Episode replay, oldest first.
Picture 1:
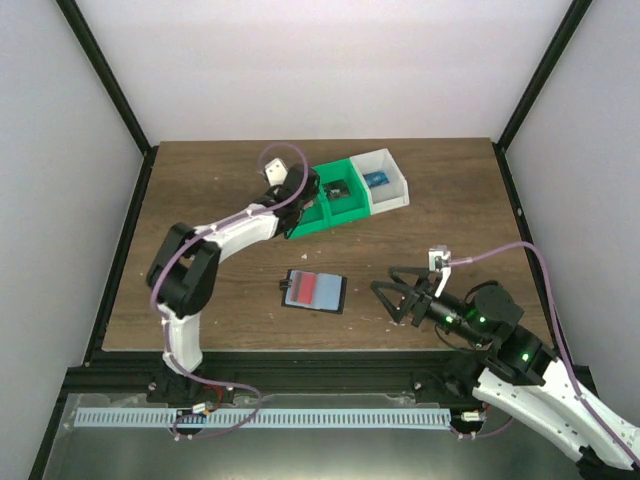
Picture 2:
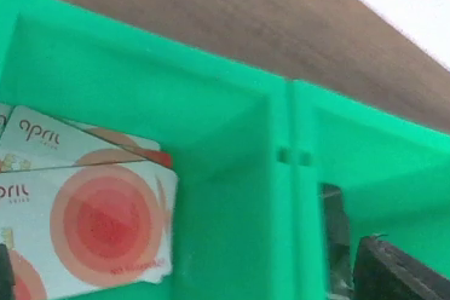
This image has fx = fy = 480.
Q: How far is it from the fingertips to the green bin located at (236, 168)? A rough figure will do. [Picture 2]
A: 0.11 m
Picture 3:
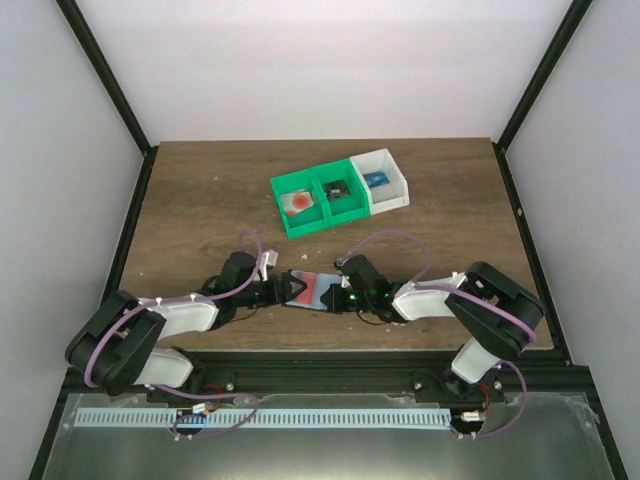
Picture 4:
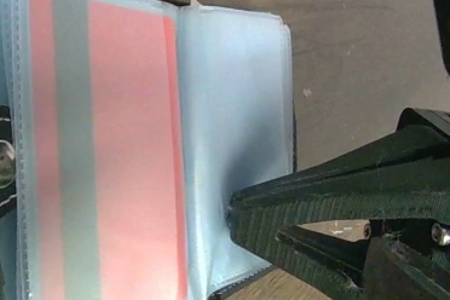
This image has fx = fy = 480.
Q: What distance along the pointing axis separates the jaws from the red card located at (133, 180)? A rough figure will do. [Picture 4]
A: 0.03 m
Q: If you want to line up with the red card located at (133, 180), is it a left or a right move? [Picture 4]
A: left
